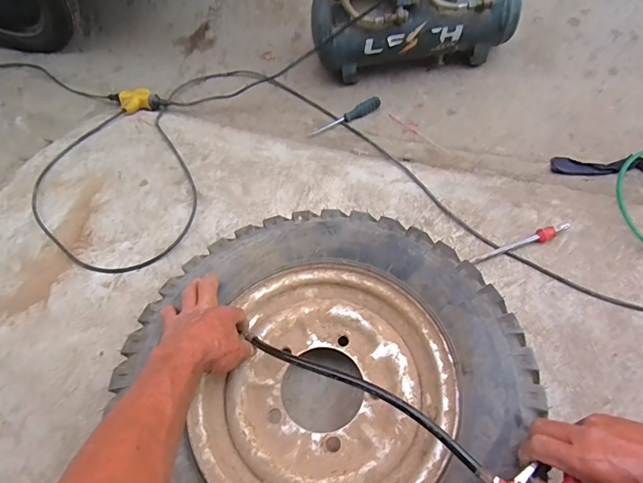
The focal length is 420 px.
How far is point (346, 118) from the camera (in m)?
0.981
